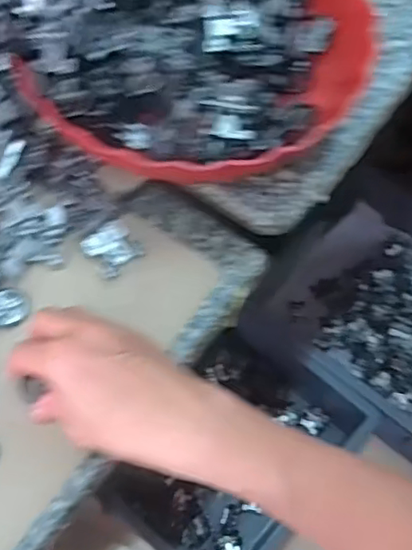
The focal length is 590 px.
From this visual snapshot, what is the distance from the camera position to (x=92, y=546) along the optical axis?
1.743ft

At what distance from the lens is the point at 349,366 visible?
1.135 m

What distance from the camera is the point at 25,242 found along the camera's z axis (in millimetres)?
403

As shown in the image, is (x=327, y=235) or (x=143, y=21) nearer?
(x=143, y=21)

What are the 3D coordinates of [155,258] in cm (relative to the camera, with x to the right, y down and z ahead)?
(-3.6, -1.0, 41.8)

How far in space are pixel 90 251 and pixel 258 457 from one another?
19.3cm

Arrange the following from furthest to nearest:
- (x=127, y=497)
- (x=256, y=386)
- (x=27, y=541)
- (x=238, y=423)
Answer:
(x=256, y=386), (x=127, y=497), (x=27, y=541), (x=238, y=423)

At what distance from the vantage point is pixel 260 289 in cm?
116.9

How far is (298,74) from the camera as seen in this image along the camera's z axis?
0.456 metres

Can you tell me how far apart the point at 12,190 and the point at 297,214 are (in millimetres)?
199

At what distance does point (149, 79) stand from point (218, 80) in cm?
5.7

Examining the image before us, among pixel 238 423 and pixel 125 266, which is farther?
pixel 125 266

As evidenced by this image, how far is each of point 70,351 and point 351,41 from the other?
0.295 m

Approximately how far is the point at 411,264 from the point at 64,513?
1025 millimetres

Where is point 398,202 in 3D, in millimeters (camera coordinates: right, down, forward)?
(382, -139, 1248)

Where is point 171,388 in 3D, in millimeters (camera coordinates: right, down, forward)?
(-17, 57, 290)

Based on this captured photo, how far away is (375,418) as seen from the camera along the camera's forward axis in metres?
0.977

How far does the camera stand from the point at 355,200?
4.154 ft

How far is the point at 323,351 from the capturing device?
3.717ft

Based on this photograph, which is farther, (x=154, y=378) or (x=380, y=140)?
(x=380, y=140)

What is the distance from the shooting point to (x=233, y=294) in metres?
0.416

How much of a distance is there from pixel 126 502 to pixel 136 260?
0.644 m

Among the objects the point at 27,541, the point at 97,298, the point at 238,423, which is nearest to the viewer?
the point at 238,423
